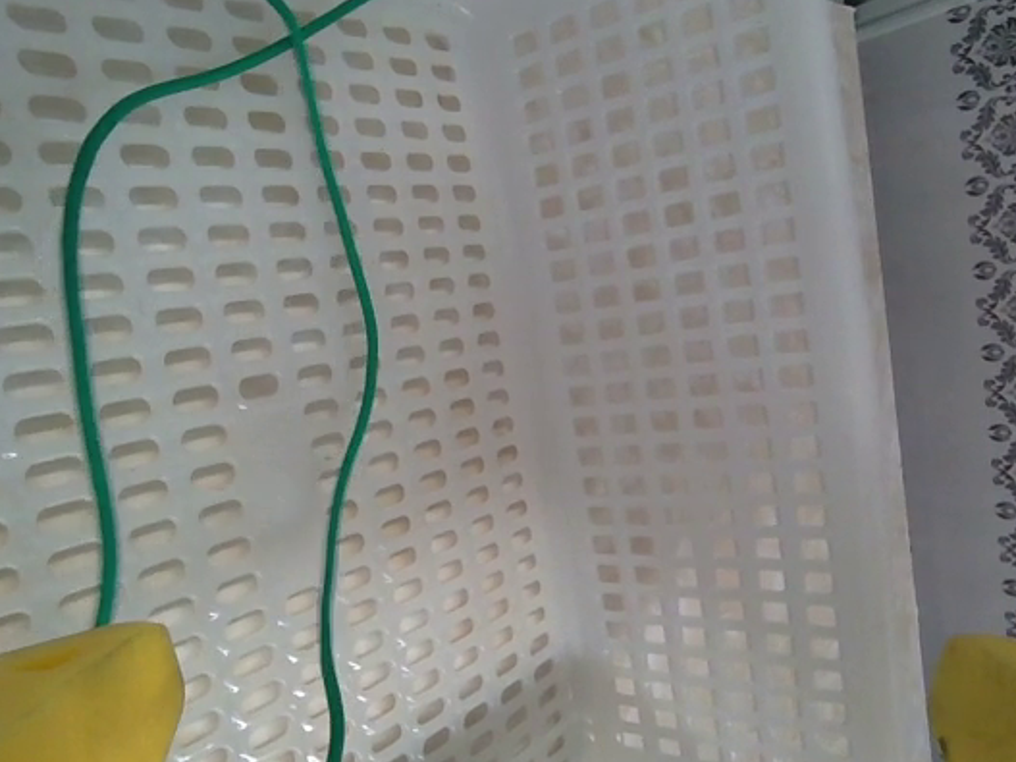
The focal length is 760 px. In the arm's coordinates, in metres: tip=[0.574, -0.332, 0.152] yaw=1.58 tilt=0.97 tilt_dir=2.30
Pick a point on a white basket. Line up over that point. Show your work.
White basket: at (625, 610)
Going straight down, the gripper lands at: (172, 577)
Offset right in the image ≈ 0.142 m
Offset up in the image ≈ -0.020 m
Image right, in the arm's axes = (cos(yaw), sin(yaw)) = (cos(1.58), sin(1.58)) = (-0.009, 1.000)
Image up, in the arm's axes = (-sin(yaw), cos(yaw)) = (-1.000, -0.009)
Move = offset right × image right + offset up × image up = 0.142 × (-0.009, 1.000) + (-0.020) × (-1.000, -0.009) = (0.019, 0.142) m
Goal = tip + move = (0.574, -0.332) + (0.019, 0.142) = (0.593, -0.190) m
Distance to move = √(0.019² + 0.142²) = 0.143 m
Lined up to begin with (within 0.02 m)? 0.143 ≥ 0.02, so no
